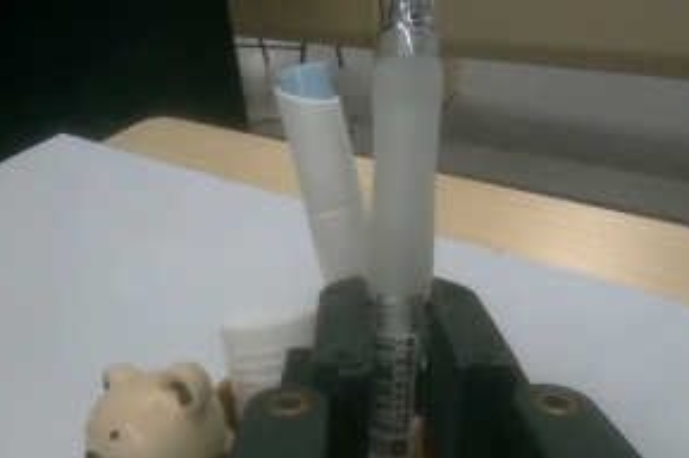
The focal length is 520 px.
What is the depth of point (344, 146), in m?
0.103
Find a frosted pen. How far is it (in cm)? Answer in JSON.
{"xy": [408, 72], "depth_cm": 8.6}
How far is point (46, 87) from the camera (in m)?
0.810
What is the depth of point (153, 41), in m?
0.970
